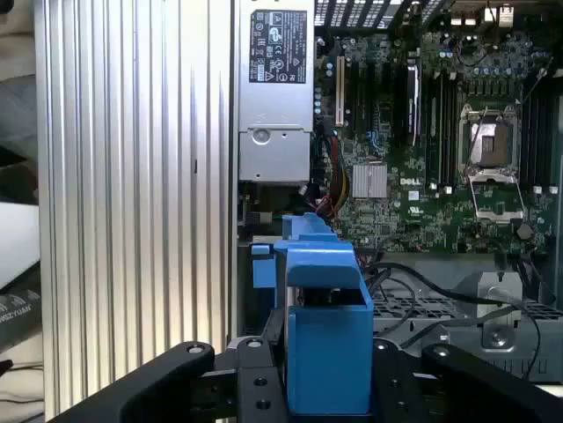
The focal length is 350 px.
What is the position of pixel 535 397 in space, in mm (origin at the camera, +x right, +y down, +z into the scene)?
(60, 43, 81)

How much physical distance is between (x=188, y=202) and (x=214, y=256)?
8.2cm

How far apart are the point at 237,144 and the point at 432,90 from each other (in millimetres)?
282

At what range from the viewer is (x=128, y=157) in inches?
18.49

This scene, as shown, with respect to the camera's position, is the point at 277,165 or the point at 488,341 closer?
the point at 277,165

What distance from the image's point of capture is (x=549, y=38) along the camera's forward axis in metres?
0.441

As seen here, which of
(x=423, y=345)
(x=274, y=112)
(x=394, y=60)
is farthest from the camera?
(x=394, y=60)

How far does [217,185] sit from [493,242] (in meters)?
0.375

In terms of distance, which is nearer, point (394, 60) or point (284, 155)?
point (284, 155)

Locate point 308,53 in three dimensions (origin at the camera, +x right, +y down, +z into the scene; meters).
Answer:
(0.024, -0.143, 0.306)

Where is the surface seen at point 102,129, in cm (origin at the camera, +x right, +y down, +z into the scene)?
(-24.1, -11.7, 46.7)

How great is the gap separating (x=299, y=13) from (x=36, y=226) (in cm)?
52.5

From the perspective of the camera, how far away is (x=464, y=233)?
0.457 metres

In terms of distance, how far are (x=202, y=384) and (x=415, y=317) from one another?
34.0 cm

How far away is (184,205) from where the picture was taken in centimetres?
47.6

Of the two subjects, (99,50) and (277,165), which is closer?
(277,165)

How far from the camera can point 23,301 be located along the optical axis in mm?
506

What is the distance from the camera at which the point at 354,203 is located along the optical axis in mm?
452

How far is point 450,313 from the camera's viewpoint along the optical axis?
399 millimetres

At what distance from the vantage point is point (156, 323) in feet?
1.558

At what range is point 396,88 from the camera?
1.429ft

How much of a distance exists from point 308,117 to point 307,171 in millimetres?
47

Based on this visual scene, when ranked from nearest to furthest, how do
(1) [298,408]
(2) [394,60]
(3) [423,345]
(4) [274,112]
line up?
(1) [298,408], (4) [274,112], (3) [423,345], (2) [394,60]
